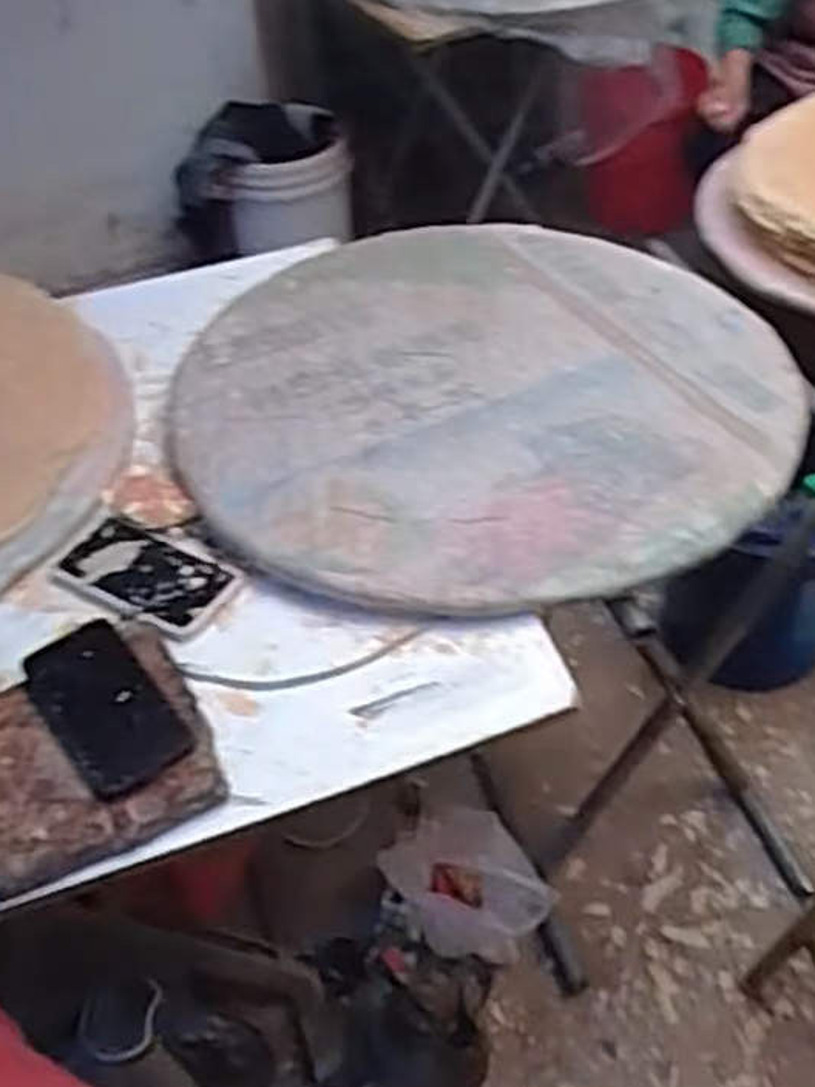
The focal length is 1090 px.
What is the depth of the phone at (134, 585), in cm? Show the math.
Edge pixels: (74, 545), (216, 611)
Actual span across the view: about 13.8 cm
Span in the image = sqrt((216 - 74)^2 + (611 - 545)^2) = 157 px
Depth = focal length * actual span / span in the image = 1090 * 13.8 / 157 = 95.8 cm
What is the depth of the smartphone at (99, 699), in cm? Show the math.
Edge pixels: (57, 640), (154, 781)
Actual span across the view: about 13.3 cm
Span in the image = sqrt((154 - 57)^2 + (781 - 640)^2) = 171 px
Depth = focal length * actual span / span in the image = 1090 * 13.3 / 171 = 84.8 cm
